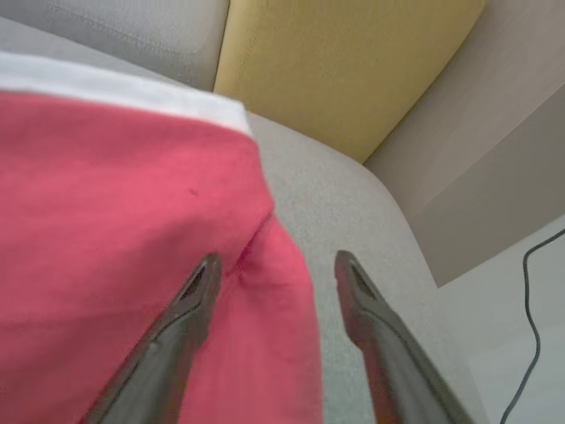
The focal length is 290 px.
Prompt: How far is point <466, 70> from where the picture was taken? Answer in a sentence.
Response: The depth of point <466, 70> is 431 millimetres.

Prompt: In the actual world, point <349, 57> is how far from point <333, 123>? Answer in a sentence.
Response: Measured in 3D, the distance from point <349, 57> to point <333, 123> is 98 millimetres.

Prompt: What depth does the camera see point <495, 209> at? Answer in a sentence.
Response: Point <495, 209> sits 441 millimetres from the camera.

Prompt: Need depth of point <457, 63> from the camera. Answer in a sentence.
Response: The distance from the camera to point <457, 63> is 441 millimetres.

Prompt: Depth reading at point <354, 84>? Answer in a sentence.
Response: The range from the camera to point <354, 84> is 439 millimetres.

